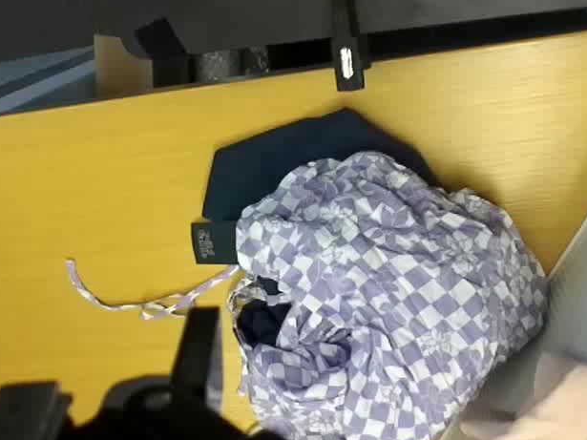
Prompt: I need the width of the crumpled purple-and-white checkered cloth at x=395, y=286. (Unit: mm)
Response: 238mm.

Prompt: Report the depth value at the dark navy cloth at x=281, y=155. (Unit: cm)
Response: 60.2cm.

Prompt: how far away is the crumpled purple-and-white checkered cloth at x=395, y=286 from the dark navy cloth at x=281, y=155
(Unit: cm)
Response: 15.6cm.

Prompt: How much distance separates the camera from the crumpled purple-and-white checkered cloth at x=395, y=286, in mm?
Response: 538mm.

